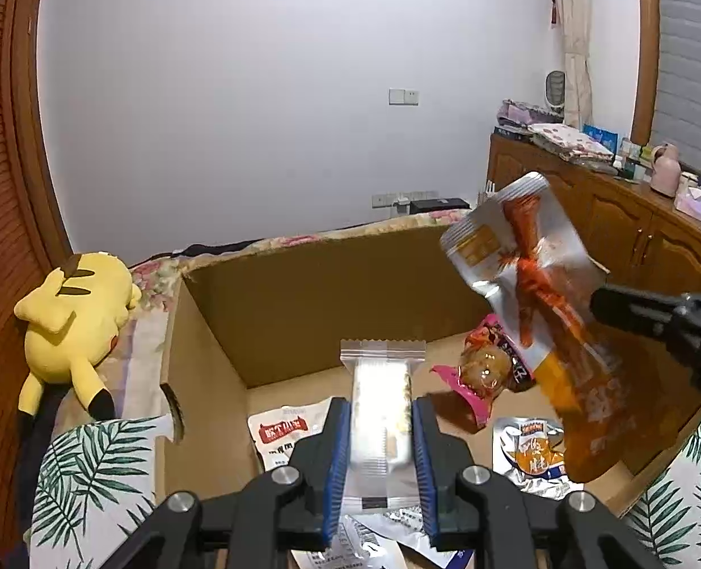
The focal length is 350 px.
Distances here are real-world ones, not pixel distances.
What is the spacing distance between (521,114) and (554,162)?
394mm

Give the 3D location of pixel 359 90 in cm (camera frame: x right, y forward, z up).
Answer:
(2.6, 161.7, 101.4)

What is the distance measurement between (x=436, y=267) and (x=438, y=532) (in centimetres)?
25.0

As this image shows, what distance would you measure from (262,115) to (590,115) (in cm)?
176.6

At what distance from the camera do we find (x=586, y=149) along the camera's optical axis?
50.42 inches

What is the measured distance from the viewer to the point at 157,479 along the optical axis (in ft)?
0.33

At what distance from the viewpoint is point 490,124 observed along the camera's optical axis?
187.7 centimetres

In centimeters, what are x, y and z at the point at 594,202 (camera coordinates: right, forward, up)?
(107.5, 125.9, 40.3)

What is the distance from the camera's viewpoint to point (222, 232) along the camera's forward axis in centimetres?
182.7

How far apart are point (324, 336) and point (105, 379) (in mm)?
618

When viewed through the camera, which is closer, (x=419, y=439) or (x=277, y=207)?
(x=419, y=439)

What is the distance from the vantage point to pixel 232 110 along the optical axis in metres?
1.50

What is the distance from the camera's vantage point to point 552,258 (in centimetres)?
15.4

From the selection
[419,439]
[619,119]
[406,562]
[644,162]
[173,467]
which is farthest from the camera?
[619,119]

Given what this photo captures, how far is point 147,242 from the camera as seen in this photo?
1713mm

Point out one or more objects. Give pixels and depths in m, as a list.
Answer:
- open brown cardboard box (329, 304): 0.277 m
- red meat strip (533, 293): 0.153 m

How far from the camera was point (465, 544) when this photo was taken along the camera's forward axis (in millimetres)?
58

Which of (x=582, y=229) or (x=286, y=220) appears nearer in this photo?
(x=582, y=229)
